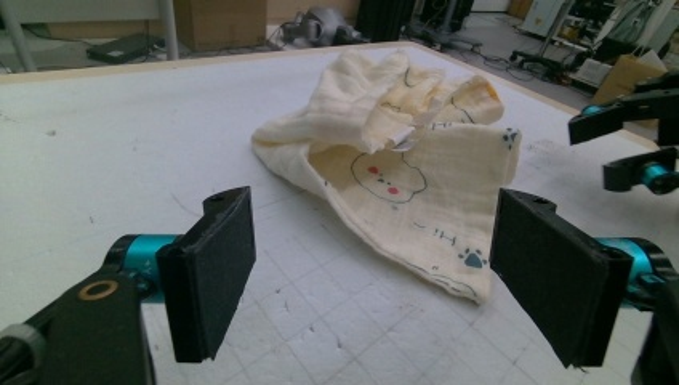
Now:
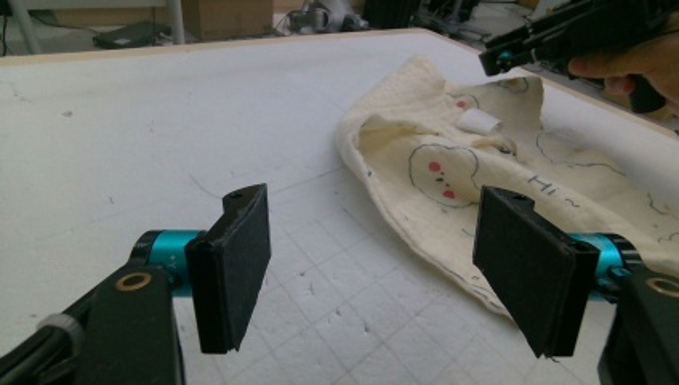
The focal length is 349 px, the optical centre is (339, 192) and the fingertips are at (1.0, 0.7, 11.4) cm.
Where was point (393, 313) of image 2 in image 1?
[366, 329]
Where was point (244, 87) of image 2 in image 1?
[229, 103]
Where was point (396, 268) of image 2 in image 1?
[371, 283]
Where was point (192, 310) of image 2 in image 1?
[167, 325]
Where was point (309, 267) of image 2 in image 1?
[285, 283]
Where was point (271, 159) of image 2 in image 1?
[253, 176]
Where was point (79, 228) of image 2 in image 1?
[57, 249]
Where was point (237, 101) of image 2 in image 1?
[222, 118]
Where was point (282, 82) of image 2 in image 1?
[267, 98]
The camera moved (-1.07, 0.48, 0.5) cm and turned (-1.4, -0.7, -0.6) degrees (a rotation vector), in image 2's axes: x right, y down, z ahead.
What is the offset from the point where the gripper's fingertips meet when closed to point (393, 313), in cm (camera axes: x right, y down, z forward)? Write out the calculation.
Match in image 1: (366, 329)
Lens distortion: small
Corrected for the turn = (366, 329) rotated by (1.4, 0.7, 0.6) degrees = (369, 320)
Disparity in x = 369 - 393 = -24 px
Pixels from centre = 369 - 339 = 30 px
Depth = (focal length * move right - pixels from centre * move ahead) / disparity = (349 * (-1.07) - 30 * 0.5) / (-24) = (-373.43 - 15) / (-24) = -388.43 / (-24) = 16.2 cm
Right of the camera = (x - centre x) * depth / focal length = (393 - 339) * 16.2 / 349 = 2.5 cm
Down from the camera = (y - centre y) * depth / focal length = (313 - 192) * 16.2 / 349 = 5.6 cm
From the fingertips = (right, down, depth) - fingertips = (2.5, 5.6, 16.2) - (1.0, 0.7, 11.4) = (1.5, 4.9, 4.8) cm
Would the fingertips close on that exact spot? no
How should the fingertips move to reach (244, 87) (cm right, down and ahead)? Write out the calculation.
Match in image 1: (229, 103)
Lens distortion: small
Corrected for the turn = (229, 103) rotated by (1.4, 0.7, 0.6) degrees = (234, 93)
Disparity in x = 234 - 244 = -10 px
Pixels from centre = 234 - 339 = -105 px
Depth = (focal length * move right - pixels from centre * move ahead) / disparity = (349 * (-1.07) - (-105) * 0.5) / (-10) = (-373.43 - (-52.5)) / (-10) = -320.93 / (-10) = 32.1 cm
Right of the camera = (x - centre x) * depth / focal length = (244 - 339) * 32.1 / 349 = -8.7 cm
Down from the camera = (y - centre y) * depth / focal length = (87 - 192) * 32.1 / 349 = -9.7 cm
From the fingertips = (right, down, depth) - fingertips = (-8.7, -9.7, 32.1) - (1.0, 0.7, 11.4) = (-9.7, -10.4, 20.7) cm
Would the fingertips close on that exact spot? no
